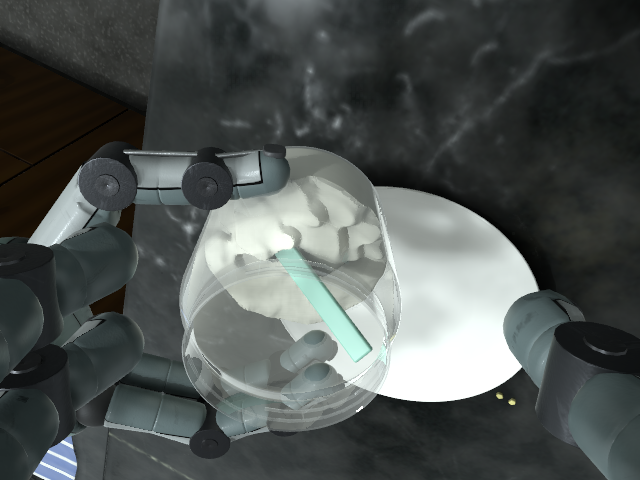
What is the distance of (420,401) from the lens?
46.7 cm

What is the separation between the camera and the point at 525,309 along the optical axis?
121mm

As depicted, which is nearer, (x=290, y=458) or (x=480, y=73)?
(x=480, y=73)

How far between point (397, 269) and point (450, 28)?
168 millimetres

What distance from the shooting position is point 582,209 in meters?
0.325

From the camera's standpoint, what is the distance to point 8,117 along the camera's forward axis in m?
1.086

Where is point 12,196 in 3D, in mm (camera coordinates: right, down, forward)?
(-539, -76, 935)

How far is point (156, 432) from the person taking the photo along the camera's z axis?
0.223 metres

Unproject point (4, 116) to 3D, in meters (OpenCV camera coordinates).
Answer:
(-0.642, -0.251, 1.084)

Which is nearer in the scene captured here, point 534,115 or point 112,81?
point 534,115

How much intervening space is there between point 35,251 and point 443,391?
377 mm

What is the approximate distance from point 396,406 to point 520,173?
0.827 ft

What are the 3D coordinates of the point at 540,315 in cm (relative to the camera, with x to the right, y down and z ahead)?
(4.8, 1.6, 11.6)

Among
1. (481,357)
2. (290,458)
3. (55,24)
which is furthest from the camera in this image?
(55,24)

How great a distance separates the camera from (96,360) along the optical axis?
4.56 inches

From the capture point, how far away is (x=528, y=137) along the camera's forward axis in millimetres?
311

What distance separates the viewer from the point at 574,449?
0.439 metres

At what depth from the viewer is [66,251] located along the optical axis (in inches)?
4.17

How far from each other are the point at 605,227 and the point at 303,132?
0.653 ft

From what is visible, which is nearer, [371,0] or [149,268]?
[371,0]

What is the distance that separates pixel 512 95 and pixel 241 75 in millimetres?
169

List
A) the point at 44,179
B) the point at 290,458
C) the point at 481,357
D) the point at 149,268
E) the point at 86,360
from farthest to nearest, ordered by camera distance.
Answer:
the point at 44,179 > the point at 290,458 > the point at 149,268 > the point at 481,357 > the point at 86,360
